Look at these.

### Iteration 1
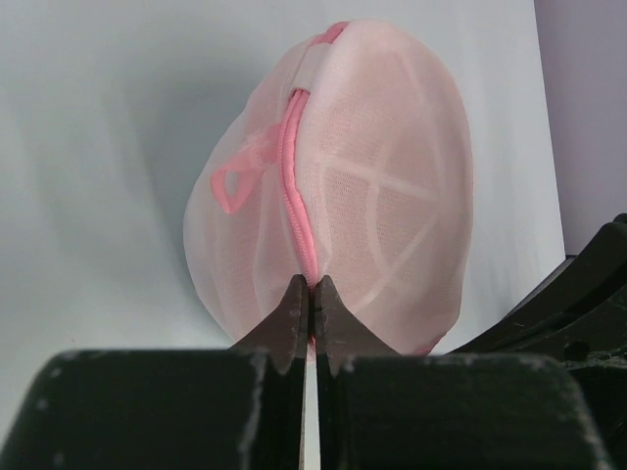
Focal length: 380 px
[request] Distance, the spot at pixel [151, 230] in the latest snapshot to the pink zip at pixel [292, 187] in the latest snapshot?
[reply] The direct distance between the spot at pixel [151, 230] in the latest snapshot and the pink zip at pixel [292, 187] in the latest snapshot works out to 120 millimetres.
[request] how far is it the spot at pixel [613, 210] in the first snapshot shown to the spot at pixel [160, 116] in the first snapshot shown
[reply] The Euclidean distance from the spot at pixel [613, 210] in the first snapshot shown to the spot at pixel [160, 116] in the first snapshot shown measures 745 millimetres.

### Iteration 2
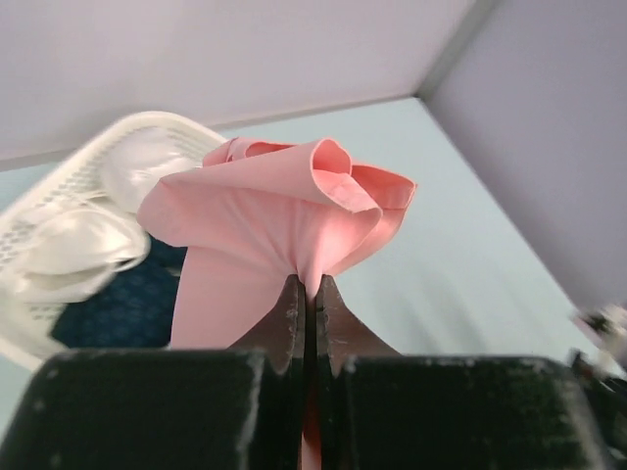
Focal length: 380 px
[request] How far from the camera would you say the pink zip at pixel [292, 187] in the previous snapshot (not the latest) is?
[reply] From where the picture was taken, the pink zip at pixel [292, 187] in the previous snapshot (not the latest) is about 123 millimetres away.
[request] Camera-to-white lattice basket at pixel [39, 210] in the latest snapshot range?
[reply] The white lattice basket at pixel [39, 210] in the latest snapshot sits 424 millimetres from the camera.
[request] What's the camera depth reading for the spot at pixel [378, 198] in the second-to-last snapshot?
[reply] The range from the camera to the spot at pixel [378, 198] in the second-to-last snapshot is 176 millimetres.
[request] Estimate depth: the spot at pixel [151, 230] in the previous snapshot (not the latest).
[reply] Judging by eye, the spot at pixel [151, 230] in the previous snapshot (not the latest) is 209 millimetres from the camera.
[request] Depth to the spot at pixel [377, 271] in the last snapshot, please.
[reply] The distance between the lens and the spot at pixel [377, 271] in the last snapshot is 626 millimetres.
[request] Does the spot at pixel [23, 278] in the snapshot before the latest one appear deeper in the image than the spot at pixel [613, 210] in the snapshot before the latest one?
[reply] No
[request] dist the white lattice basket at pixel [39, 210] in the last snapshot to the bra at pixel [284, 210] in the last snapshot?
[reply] Going straight from the white lattice basket at pixel [39, 210] in the last snapshot to the bra at pixel [284, 210] in the last snapshot covers 412 millimetres.
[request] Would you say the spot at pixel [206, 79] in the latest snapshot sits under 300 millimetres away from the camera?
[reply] No
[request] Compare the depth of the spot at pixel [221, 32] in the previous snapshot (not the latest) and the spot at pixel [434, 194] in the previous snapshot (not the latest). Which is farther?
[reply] Of the spot at pixel [221, 32] in the previous snapshot (not the latest) and the spot at pixel [434, 194] in the previous snapshot (not the latest), the camera is farther from the spot at pixel [221, 32] in the previous snapshot (not the latest).
